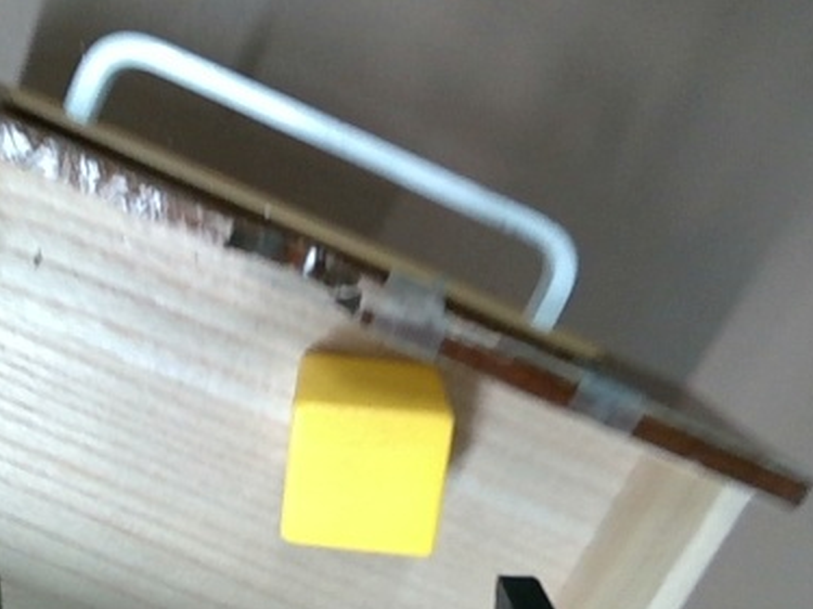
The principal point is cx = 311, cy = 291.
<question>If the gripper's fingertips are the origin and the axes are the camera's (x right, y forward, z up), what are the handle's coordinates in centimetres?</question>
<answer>(-4.4, 8.4, 13.1)</answer>
